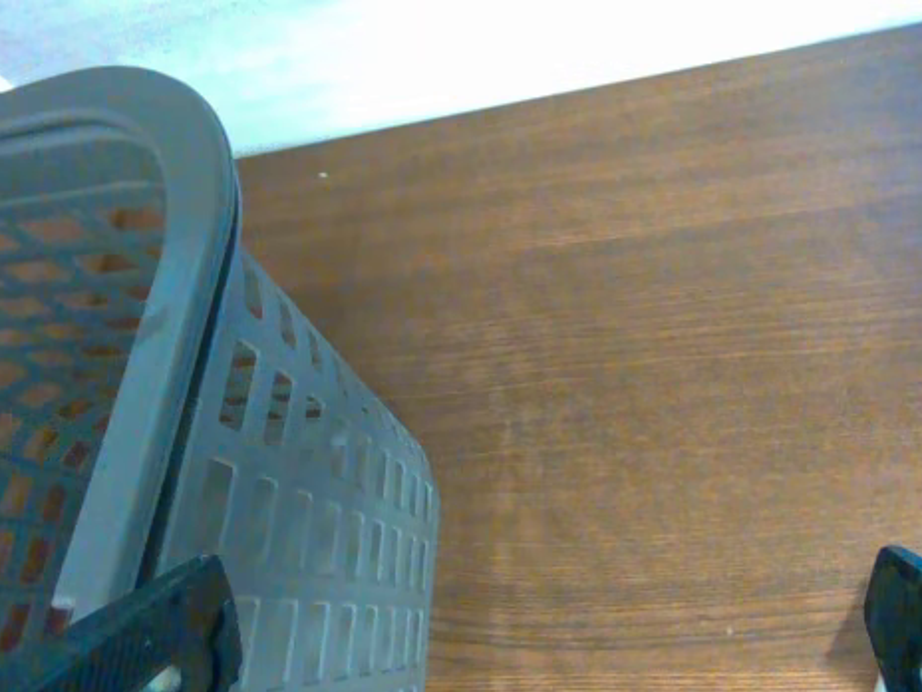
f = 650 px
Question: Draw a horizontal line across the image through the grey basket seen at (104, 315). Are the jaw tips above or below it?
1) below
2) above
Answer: 1)

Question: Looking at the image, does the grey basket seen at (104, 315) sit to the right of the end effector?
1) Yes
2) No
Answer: 2)

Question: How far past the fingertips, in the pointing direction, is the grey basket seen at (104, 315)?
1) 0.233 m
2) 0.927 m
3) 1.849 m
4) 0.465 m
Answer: 1)

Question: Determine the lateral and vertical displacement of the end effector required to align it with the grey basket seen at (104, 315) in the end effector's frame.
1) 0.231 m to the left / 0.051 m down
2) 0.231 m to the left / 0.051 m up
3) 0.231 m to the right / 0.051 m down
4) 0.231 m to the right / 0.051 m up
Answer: 1)

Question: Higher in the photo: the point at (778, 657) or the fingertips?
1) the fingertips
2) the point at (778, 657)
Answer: 1)

